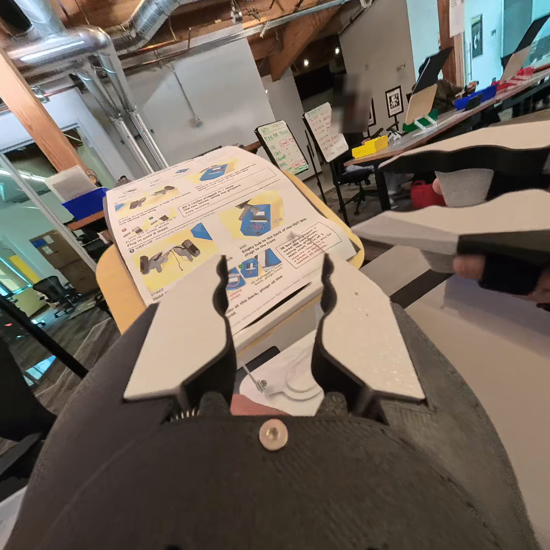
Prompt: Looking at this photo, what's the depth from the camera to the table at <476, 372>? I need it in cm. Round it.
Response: Depth: 30 cm.

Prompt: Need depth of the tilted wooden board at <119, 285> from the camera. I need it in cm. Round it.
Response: Roughly 30 cm.

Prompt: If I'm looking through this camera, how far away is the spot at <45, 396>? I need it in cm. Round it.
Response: Approximately 228 cm.

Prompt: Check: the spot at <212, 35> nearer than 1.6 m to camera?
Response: no

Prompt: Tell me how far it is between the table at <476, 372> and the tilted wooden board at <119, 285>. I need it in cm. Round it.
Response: My estimate is 48 cm.

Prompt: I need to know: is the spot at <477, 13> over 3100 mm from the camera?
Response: yes

